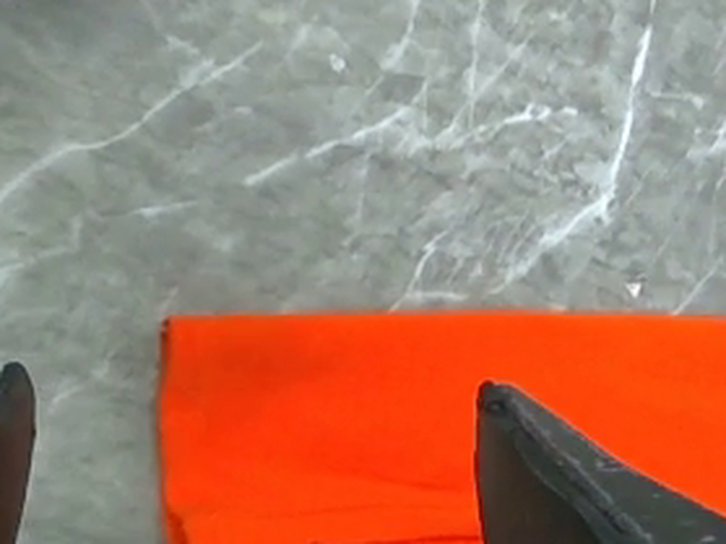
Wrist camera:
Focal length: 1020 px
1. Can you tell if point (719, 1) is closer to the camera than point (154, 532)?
No
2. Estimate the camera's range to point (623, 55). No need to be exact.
50 centimeters
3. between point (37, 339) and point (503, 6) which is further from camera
Point (503, 6)
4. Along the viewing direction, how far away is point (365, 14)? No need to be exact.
43 centimeters
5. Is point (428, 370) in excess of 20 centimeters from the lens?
Yes
